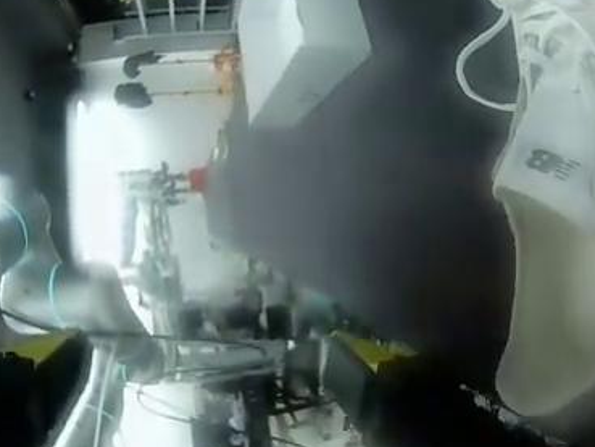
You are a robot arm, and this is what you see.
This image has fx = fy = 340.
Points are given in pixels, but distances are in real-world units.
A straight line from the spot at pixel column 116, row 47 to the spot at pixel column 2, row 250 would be 518 centimetres long.
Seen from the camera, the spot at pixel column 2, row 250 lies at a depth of 27 centimetres.
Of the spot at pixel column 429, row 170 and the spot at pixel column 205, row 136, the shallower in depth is the spot at pixel column 429, row 170.
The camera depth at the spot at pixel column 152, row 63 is 426 centimetres.
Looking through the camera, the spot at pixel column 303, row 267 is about 79 centimetres away.
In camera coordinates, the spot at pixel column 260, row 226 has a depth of 119 centimetres.
